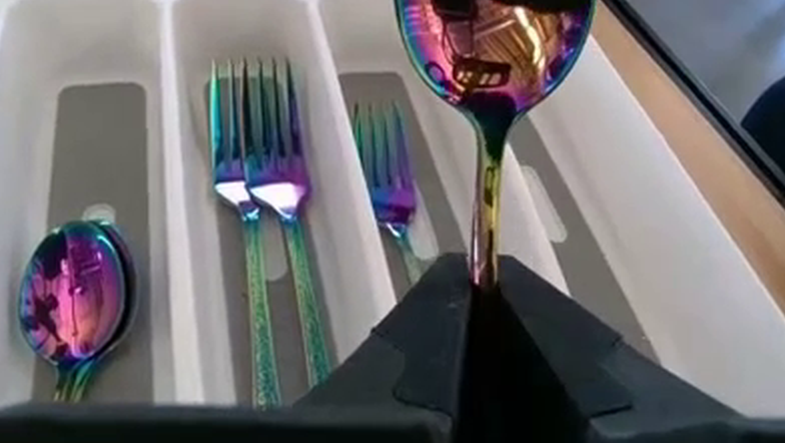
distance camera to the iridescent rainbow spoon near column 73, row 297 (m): 0.200
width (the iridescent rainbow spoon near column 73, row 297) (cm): 3.3
